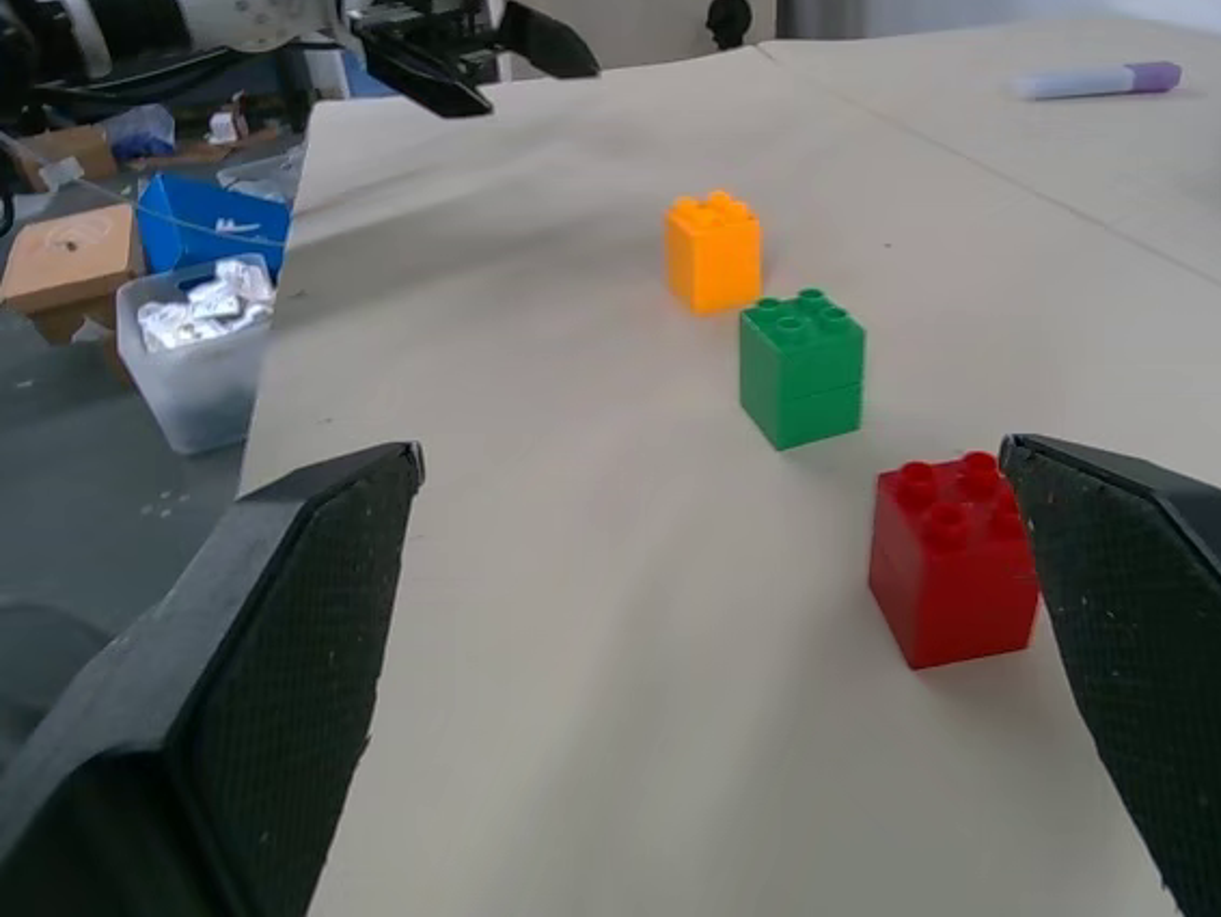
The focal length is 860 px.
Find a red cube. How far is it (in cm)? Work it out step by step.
Position in the image: (952, 572)
Endpoints: (930, 464), (968, 659)
Size in pixels = sqrt((968 - 930)**2 + (659 - 464)**2) = 199 px
Actual size ~ 4.8 cm
Depth = focal length * actual size / size in pixels = 860 * 4.8 / 199 = 20.7 cm
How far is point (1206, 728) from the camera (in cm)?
6.7
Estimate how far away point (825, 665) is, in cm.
20.7
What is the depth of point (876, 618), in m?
0.218
